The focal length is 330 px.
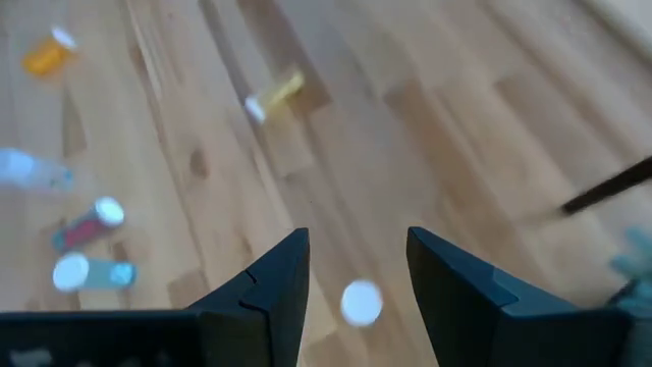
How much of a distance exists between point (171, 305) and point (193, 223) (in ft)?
0.247

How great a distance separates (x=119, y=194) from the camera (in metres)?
0.341

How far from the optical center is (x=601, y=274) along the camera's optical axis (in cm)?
24.7

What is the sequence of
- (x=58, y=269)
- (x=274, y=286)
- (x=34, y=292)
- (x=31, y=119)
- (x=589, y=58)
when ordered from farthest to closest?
1. (x=31, y=119)
2. (x=34, y=292)
3. (x=589, y=58)
4. (x=58, y=269)
5. (x=274, y=286)

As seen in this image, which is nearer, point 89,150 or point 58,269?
point 58,269

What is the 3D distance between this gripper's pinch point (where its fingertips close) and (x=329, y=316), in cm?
18.6

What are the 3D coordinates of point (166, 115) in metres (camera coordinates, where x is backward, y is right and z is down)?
(-0.362, -0.183, -0.076)

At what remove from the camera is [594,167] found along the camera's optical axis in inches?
10.61

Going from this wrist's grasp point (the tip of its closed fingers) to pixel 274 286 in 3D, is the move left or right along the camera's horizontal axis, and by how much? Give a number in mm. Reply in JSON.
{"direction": "left", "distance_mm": 22}

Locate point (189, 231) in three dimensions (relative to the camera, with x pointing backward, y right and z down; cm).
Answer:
(-31.5, -13.7, 4.5)

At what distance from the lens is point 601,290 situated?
0.801ft

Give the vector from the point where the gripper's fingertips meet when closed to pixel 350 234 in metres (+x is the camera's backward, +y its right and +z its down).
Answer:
(-0.179, 0.005, 0.025)

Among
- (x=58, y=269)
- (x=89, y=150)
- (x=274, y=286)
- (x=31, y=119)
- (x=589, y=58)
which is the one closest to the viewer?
(x=274, y=286)

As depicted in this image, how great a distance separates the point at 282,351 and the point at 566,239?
27.1cm

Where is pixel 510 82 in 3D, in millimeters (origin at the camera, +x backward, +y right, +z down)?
(-304, 165, -95)

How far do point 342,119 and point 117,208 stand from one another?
0.797 feet

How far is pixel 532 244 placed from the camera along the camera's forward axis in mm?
261

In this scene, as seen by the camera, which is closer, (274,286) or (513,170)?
(274,286)

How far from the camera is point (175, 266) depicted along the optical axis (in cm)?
30.6

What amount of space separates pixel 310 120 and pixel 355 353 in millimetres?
212

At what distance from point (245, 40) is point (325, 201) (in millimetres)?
216

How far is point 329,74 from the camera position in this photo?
1.115 feet

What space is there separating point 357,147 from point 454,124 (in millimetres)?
91

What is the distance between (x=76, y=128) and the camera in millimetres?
380

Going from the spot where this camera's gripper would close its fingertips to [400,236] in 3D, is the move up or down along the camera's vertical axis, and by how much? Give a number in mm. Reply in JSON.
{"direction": "down", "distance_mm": 25}

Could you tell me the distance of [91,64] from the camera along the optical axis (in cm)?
40.8

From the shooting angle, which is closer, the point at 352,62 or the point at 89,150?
the point at 352,62
